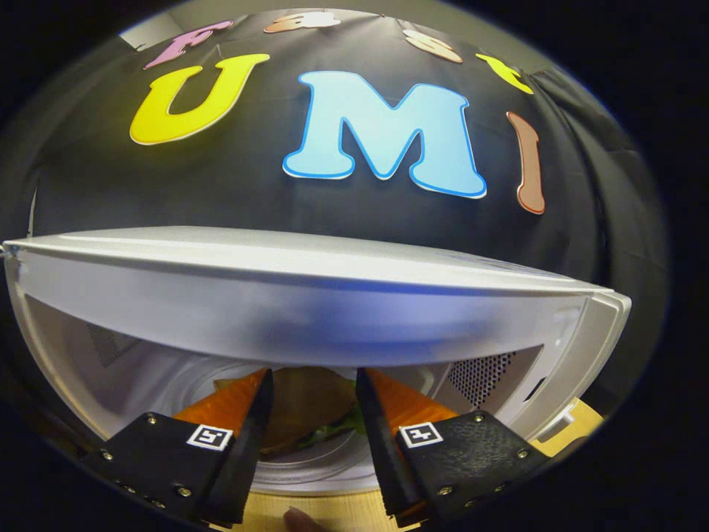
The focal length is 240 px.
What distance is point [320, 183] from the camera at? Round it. 0.35 m
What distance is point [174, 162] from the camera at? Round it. 0.30 m
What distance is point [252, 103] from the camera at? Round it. 0.31 m
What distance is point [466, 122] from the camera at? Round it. 0.36 m
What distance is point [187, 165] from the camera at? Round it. 0.30 m
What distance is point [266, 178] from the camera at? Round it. 0.33 m
